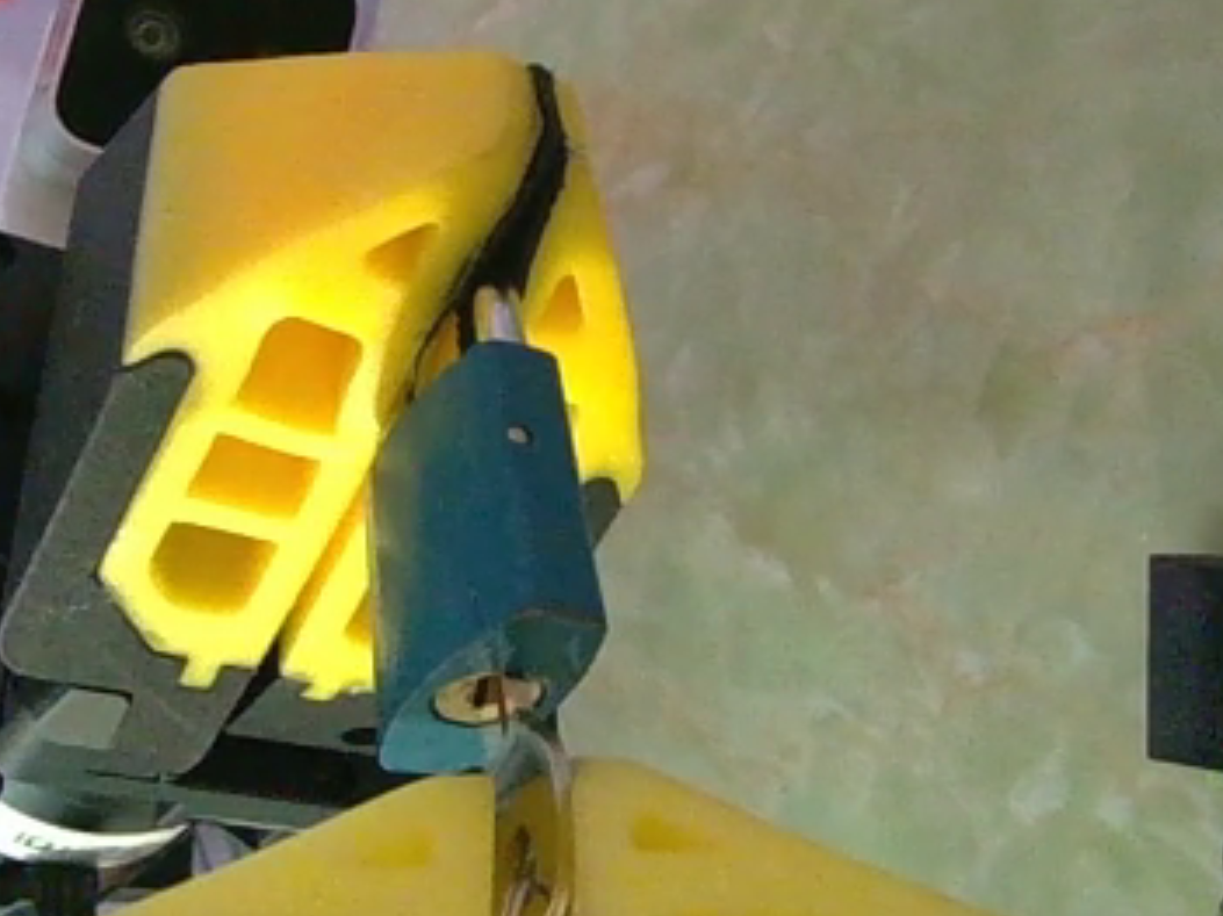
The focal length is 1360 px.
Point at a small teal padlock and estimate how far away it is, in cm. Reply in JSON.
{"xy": [482, 548], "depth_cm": 9.7}
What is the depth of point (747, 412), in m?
0.31
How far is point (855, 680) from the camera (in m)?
0.26
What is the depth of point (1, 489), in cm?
15.7
